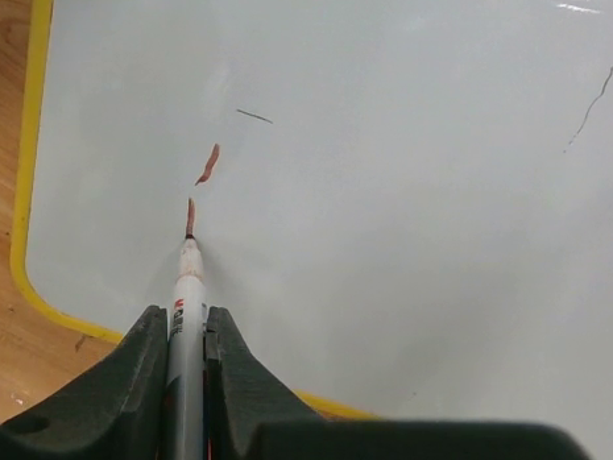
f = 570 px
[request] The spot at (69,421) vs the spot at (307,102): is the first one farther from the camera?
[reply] No
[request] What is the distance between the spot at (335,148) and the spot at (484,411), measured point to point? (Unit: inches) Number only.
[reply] 4.8
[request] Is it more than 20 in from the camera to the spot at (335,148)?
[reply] No
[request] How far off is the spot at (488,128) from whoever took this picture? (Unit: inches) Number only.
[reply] 6.8
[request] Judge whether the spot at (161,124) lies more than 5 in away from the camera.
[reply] Yes
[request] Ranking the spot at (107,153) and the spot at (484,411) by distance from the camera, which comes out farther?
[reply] spot at (484,411)
